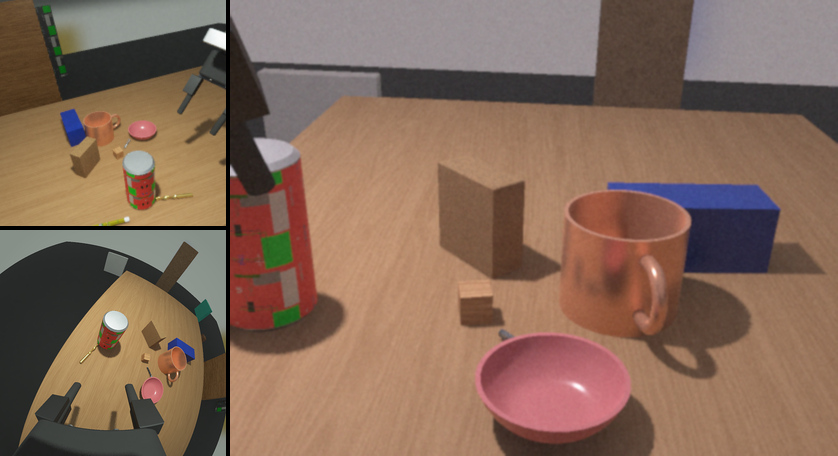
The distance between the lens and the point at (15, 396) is 670 mm.
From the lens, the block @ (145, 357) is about 336 mm away.
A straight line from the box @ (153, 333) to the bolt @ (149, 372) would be 139 mm long.
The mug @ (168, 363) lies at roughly 312 mm from the camera.
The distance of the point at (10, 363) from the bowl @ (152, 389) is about 1496 mm.
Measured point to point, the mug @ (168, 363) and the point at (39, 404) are 438 mm apart.
